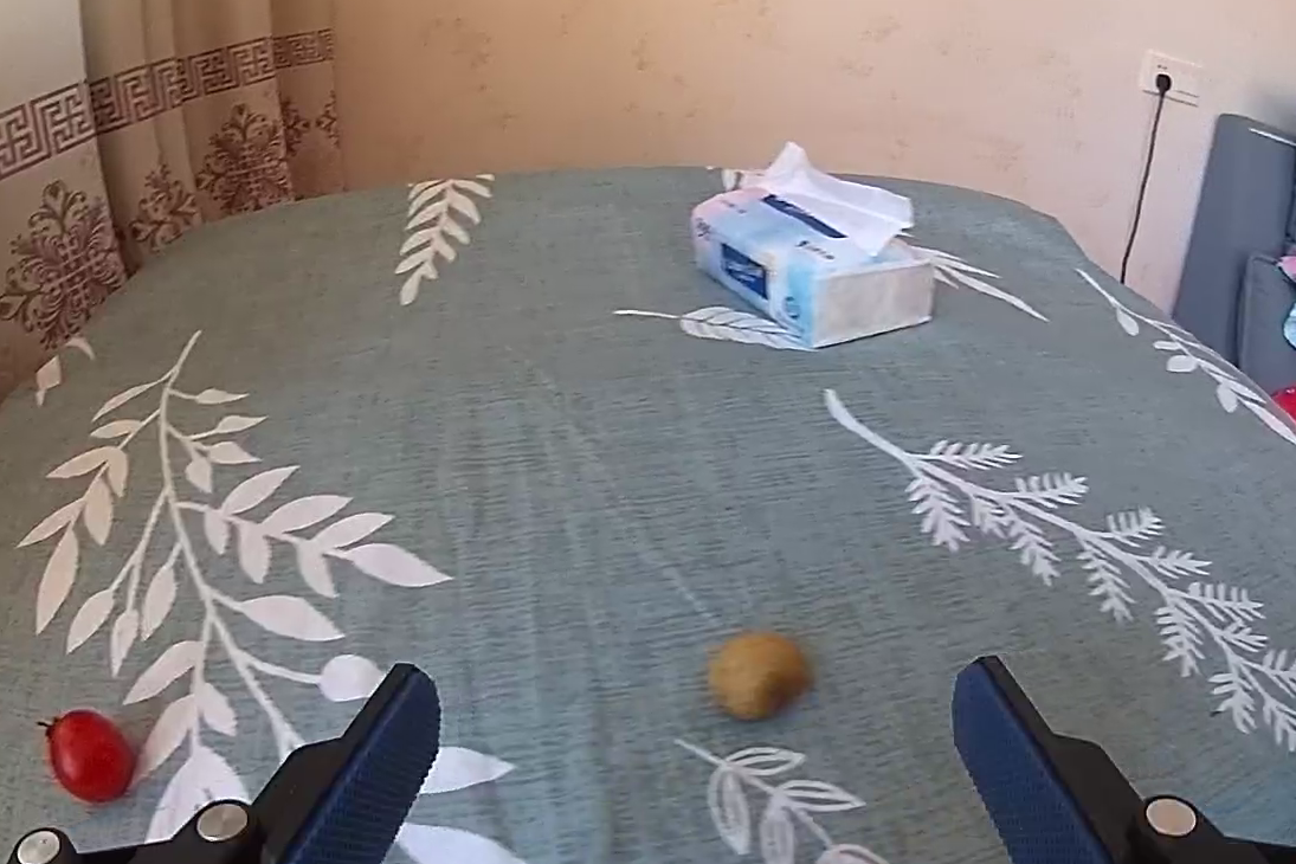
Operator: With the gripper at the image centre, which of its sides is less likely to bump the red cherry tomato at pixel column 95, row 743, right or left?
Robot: Right
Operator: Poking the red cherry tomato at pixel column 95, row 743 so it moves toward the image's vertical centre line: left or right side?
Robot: Left
